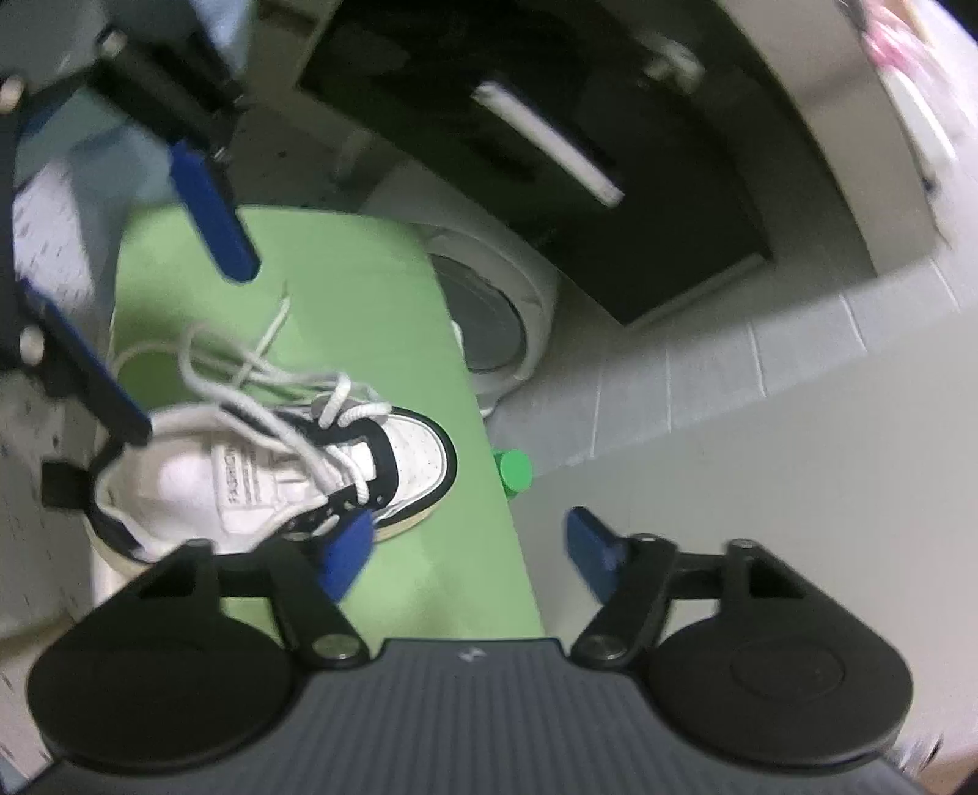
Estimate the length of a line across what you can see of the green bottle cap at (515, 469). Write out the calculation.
Actual size ≈ 4.7 cm
Endpoints: (509, 450), (522, 491)
Apparent size = √((522 - 509)² + (491 - 450)²) = 43 px
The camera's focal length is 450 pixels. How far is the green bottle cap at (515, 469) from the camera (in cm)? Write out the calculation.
Distance = focal length × actual size / apparent size = 450 × 4.7 / 43 = 49.2 cm
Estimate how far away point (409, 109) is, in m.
0.334
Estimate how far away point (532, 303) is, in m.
0.526
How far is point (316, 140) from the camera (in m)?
0.822
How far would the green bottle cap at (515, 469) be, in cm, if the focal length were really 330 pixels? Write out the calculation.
Distance = focal length × actual size / apparent size = 330 × 4.7 / 43 = 36.1 cm
